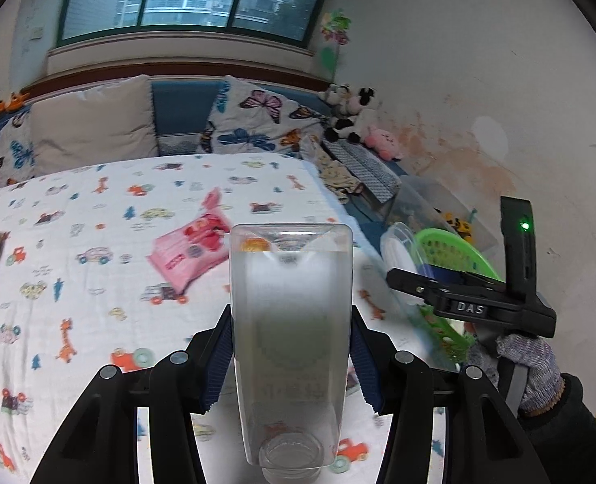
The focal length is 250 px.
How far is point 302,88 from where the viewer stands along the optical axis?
1415mm

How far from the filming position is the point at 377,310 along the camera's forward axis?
1.037 feet

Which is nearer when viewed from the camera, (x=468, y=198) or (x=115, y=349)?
(x=115, y=349)

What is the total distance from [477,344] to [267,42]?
207.5 centimetres

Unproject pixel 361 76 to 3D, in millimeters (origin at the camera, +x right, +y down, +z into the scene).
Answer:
(407, -1037, 1276)

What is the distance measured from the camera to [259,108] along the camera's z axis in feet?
3.369

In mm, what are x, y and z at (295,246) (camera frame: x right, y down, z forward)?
(-1, 2, 104)

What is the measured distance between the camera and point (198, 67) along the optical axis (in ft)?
3.460

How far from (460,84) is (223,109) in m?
1.102

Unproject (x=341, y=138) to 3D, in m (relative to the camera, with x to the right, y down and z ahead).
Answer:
(0.239, -0.562, 1.264)

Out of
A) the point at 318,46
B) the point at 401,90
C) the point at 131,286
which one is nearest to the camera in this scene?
the point at 131,286

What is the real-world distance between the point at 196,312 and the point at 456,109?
48.74 inches

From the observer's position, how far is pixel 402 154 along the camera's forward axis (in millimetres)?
1181

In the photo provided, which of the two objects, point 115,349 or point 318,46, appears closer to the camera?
point 115,349

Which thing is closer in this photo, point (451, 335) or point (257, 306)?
point (257, 306)

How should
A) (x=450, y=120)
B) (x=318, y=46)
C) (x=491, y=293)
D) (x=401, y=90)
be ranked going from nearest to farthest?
(x=491, y=293) → (x=450, y=120) → (x=401, y=90) → (x=318, y=46)

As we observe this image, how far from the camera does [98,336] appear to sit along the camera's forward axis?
179mm

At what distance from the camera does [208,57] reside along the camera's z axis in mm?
1317

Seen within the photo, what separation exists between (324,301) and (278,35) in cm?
219.4

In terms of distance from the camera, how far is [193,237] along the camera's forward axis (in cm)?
27.8

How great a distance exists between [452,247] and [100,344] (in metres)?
0.603

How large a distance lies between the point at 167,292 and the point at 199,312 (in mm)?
45

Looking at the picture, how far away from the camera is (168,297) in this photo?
0.242 metres
